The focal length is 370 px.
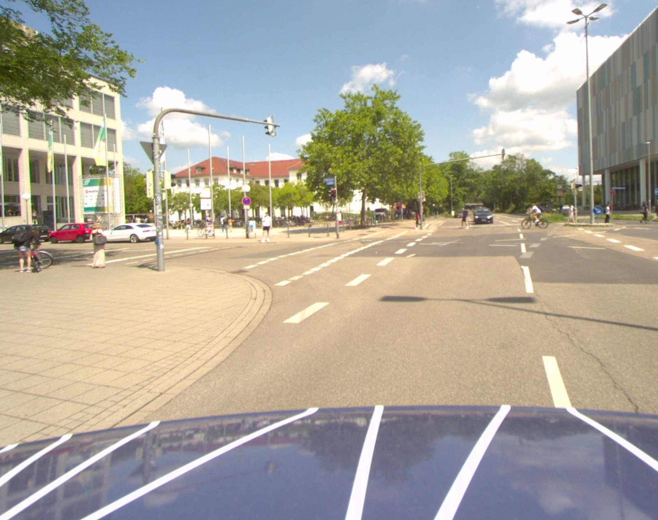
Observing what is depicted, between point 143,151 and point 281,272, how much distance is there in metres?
5.58

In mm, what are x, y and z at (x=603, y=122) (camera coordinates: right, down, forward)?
(51995, -25788, 61921)

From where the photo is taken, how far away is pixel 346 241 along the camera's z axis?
2210 cm

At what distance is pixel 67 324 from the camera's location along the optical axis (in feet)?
22.8

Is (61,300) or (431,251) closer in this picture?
(61,300)

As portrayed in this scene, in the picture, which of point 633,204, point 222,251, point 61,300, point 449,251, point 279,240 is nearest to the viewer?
point 61,300

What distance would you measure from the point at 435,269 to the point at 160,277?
324 inches

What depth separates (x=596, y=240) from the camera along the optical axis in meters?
15.2

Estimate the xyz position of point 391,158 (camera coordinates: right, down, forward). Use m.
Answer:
(4.93, -7.88, 27.97)

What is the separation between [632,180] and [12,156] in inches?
3685

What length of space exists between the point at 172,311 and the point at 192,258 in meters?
10.1

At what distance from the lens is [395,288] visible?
8.33 meters

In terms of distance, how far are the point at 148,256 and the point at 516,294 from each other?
16.6m

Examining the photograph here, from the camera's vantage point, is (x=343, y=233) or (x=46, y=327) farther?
(x=343, y=233)

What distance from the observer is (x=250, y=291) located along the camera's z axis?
30.4ft

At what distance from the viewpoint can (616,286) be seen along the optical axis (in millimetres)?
6798

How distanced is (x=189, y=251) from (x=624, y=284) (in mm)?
18175

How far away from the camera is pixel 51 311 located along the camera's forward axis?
7933 millimetres

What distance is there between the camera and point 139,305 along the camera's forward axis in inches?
320

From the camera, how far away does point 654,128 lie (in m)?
45.1

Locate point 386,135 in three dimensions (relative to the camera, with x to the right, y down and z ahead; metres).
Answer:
(4.76, -10.16, 29.22)

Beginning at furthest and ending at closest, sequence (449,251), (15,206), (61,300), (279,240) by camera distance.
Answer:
(15,206) → (279,240) → (449,251) → (61,300)

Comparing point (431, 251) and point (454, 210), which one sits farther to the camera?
point (454, 210)
